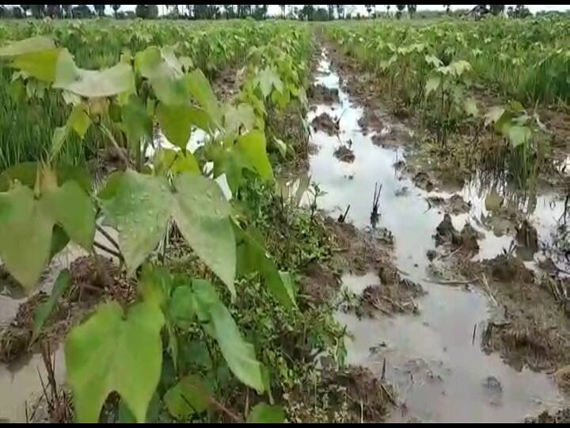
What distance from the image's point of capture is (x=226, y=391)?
1.45 metres

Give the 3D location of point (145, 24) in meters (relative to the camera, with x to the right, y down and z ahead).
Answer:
(-3.36, -4.54, 13.77)

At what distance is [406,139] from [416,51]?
7.84 ft

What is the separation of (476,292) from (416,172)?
1.68 meters

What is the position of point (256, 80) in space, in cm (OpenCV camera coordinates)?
(-15, -71, 305)

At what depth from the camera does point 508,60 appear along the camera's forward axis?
260 inches

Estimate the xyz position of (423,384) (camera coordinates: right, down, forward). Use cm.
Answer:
(41, 51, 171)

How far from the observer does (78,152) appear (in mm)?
3301

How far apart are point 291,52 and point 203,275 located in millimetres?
5341

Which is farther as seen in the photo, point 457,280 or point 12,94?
point 12,94

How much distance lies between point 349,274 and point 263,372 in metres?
1.25

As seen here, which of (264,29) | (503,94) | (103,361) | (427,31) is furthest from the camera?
(264,29)

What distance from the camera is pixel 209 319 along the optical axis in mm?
1109

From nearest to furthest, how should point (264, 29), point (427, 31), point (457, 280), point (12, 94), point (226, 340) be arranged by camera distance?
point (226, 340) < point (457, 280) < point (12, 94) < point (427, 31) < point (264, 29)

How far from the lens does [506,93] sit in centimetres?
615

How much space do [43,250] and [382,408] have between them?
108 cm

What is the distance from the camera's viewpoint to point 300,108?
16.4 ft

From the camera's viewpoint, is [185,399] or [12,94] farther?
[12,94]

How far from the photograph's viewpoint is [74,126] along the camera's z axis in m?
1.22

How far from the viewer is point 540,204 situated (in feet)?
10.6

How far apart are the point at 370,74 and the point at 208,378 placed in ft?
26.3

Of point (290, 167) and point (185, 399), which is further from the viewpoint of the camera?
point (290, 167)

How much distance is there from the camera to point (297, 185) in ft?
12.0
